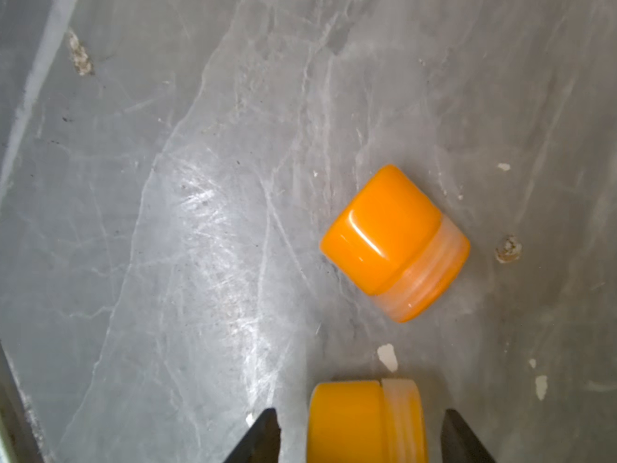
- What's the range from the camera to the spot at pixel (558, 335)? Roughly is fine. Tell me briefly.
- 105 mm, roughly.
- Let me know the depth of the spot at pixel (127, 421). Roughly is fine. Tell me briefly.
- Roughly 122 mm.
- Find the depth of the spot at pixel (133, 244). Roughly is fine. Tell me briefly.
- Roughly 121 mm.
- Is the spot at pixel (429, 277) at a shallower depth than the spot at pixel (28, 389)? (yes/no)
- yes
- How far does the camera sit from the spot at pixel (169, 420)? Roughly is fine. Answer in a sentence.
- It's about 120 mm away.
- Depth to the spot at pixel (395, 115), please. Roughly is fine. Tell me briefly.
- Looks like 111 mm.
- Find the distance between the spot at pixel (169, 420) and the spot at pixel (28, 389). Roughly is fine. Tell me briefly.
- Close to 50 mm.
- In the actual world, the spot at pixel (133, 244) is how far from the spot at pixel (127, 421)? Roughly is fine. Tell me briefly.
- approx 60 mm
